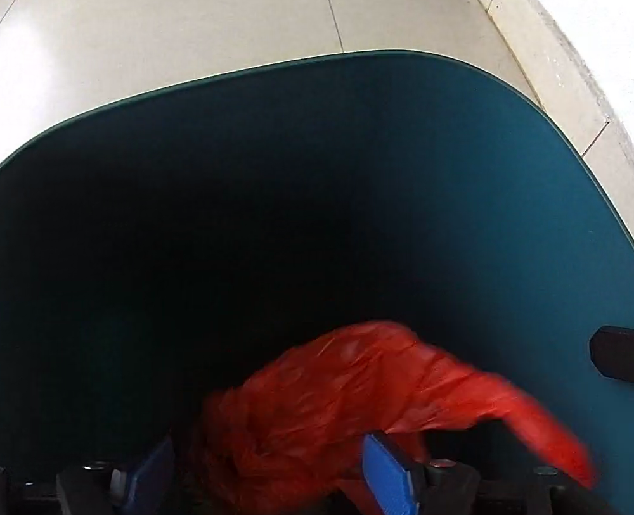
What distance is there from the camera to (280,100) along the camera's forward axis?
158 mm

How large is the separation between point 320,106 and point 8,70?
638mm

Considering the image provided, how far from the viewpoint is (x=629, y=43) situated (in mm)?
415

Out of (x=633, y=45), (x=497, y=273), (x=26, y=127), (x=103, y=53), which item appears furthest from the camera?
(x=103, y=53)

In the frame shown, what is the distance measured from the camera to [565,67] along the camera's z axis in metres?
0.524

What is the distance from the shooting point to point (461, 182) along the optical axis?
0.198 m

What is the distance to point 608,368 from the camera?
0.456 feet

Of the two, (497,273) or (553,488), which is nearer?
(553,488)

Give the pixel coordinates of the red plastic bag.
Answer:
(337, 405)

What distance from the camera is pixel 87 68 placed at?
0.560 meters

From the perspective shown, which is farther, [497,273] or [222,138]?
[497,273]

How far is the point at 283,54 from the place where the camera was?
58.9 centimetres

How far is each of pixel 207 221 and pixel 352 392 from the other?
8.9cm

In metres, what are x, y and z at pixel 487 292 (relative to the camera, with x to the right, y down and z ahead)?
(0.080, 0.014, 0.212)

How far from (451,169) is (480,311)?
0.234 feet

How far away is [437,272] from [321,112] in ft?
0.361

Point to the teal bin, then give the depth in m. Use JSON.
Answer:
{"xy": [622, 260], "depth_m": 0.135}

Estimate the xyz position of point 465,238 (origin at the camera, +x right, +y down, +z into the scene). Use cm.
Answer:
(6.8, -1.0, 21.2)

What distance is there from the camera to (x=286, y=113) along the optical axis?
162 millimetres
